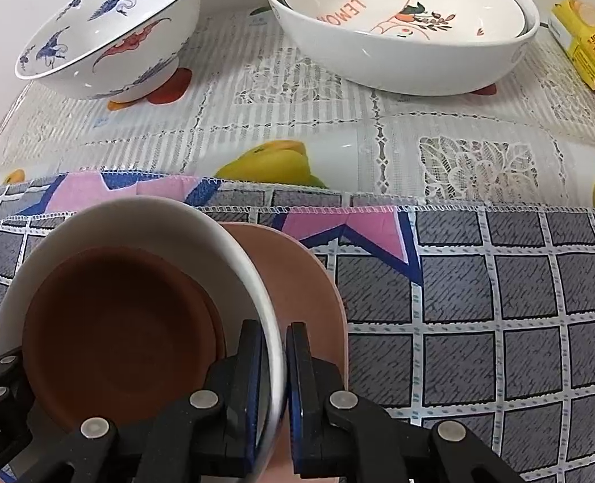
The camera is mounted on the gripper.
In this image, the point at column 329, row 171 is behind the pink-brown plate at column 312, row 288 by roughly 0.06 metres.
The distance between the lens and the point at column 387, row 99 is 0.22 metres.
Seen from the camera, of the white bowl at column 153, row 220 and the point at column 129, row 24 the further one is the point at column 129, row 24.
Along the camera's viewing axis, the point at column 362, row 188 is 0.19 metres out.
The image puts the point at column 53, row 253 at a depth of 0.12 metres.
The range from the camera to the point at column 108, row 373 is 0.11 metres.
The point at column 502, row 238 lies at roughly 0.17 metres from the camera.
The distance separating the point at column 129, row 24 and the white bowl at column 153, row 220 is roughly 0.29 metres.
